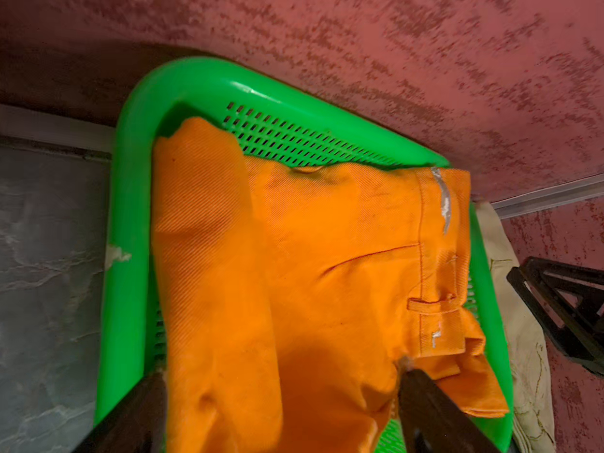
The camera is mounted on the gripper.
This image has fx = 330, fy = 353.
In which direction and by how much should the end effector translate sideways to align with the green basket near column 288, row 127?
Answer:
Roughly 0.4 centimeters to the right.
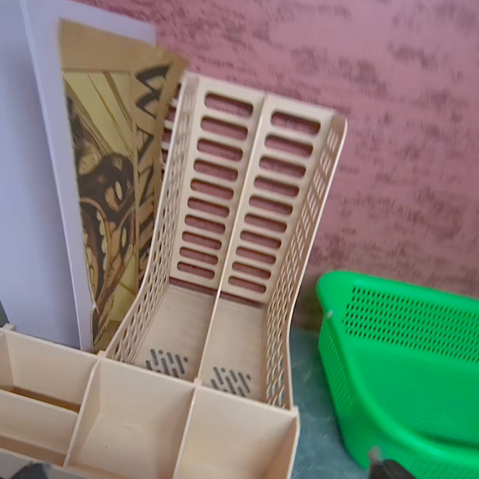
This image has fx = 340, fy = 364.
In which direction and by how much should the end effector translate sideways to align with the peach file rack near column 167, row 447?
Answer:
Roughly 3.6 centimeters to the left.
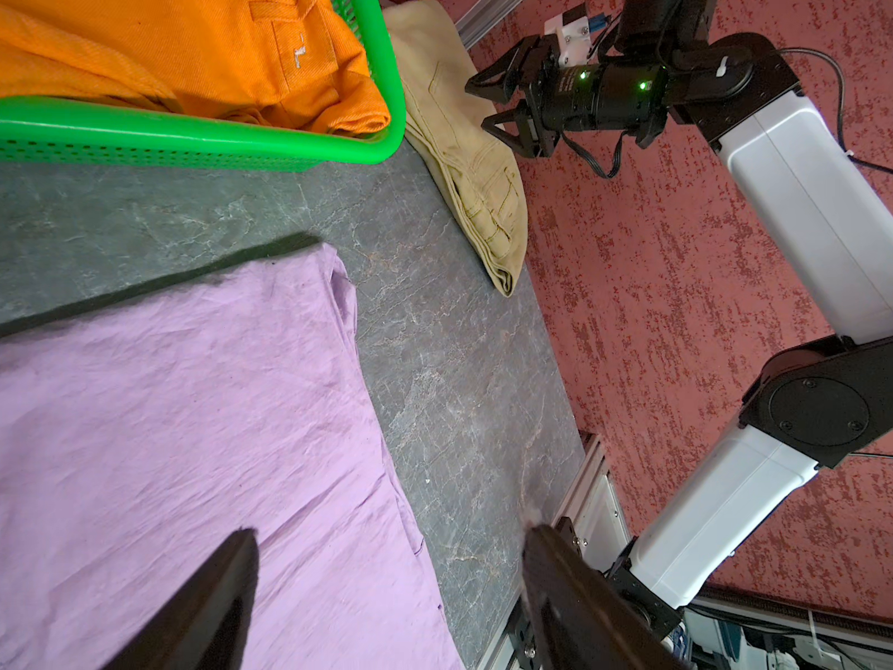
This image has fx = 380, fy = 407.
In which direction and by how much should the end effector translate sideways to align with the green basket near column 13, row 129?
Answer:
Roughly 14.4 centimeters to the left.
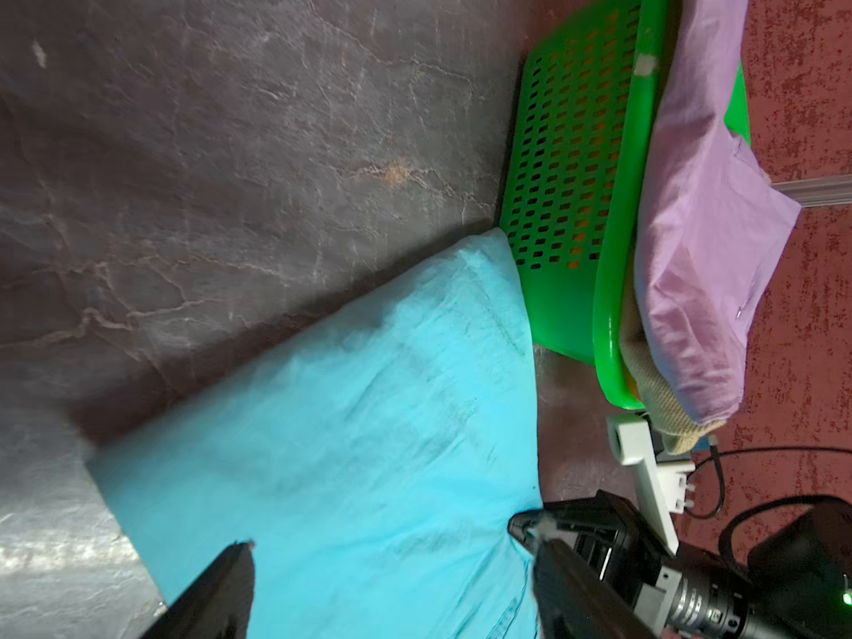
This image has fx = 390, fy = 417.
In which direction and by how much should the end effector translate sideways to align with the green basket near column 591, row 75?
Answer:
Roughly 11.1 centimeters to the right.
